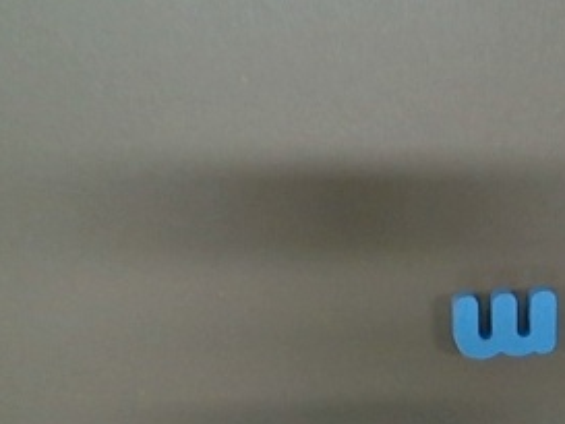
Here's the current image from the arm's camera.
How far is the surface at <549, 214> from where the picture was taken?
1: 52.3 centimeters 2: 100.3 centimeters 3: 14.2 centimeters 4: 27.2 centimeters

4: 27.2 centimeters

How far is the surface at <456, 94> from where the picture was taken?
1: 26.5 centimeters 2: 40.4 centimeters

1: 26.5 centimeters

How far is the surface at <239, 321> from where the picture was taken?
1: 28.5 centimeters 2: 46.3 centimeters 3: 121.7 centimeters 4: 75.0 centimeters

1: 28.5 centimeters

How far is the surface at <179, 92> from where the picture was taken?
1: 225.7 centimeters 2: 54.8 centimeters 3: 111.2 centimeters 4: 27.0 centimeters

4: 27.0 centimeters

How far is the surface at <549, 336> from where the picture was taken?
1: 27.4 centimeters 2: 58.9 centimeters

1: 27.4 centimeters

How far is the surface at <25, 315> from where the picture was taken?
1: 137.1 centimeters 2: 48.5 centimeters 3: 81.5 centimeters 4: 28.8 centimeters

4: 28.8 centimeters

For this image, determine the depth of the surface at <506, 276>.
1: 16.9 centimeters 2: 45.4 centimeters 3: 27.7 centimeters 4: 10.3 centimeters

3: 27.7 centimeters

